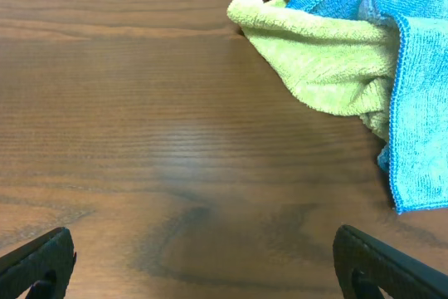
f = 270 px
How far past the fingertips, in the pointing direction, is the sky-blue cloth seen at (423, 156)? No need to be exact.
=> Around 4 in.
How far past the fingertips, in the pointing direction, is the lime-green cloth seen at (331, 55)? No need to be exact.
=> Around 6 in.
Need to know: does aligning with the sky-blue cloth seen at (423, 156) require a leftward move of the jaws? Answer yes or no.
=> No.
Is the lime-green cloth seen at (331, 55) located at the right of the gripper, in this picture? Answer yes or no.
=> Yes.
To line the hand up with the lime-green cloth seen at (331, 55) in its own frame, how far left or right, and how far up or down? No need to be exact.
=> 4 in right; 2 in up.
